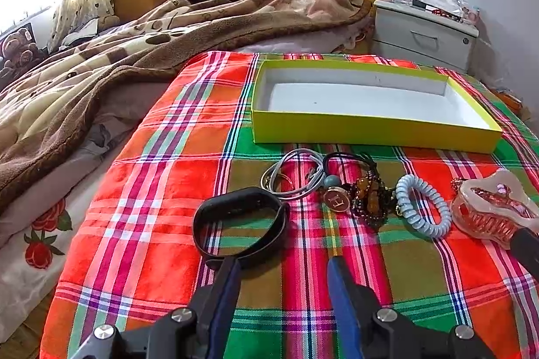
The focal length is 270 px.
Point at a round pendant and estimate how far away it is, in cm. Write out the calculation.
Position in the image: (336, 198)
Edge pixels: (323, 199), (350, 199)
Span in the image = 350 - 323 = 27 px
Physical span ≈ 2.0 cm
Depth = focal length × physical span / span in the image = 270 × 2.0 / 27 = 20.0 cm
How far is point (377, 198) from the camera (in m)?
0.178
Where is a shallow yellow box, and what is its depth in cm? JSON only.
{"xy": [338, 102], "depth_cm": 30.2}
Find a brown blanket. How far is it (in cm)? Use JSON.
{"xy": [212, 13], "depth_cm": 88.1}
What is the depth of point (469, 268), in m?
0.152
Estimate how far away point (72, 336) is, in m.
0.113
